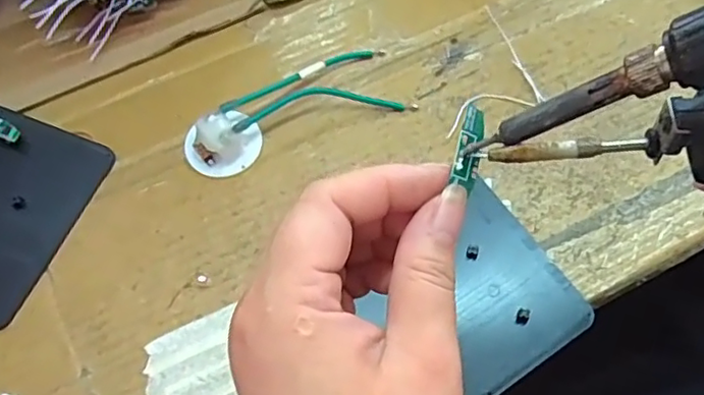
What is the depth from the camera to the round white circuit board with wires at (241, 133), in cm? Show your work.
Opposite edges: (200, 174), (397, 101)
Physical span parallel to the image plane ≈ 12.0 cm
Apparent span = sqrt((397 - 200)^2 + (174 - 101)^2) = 210 px
Focal length ≈ 620 px
Depth = focal length * physical span / apparent span = 620 * 12.0 / 210 = 35.4 cm
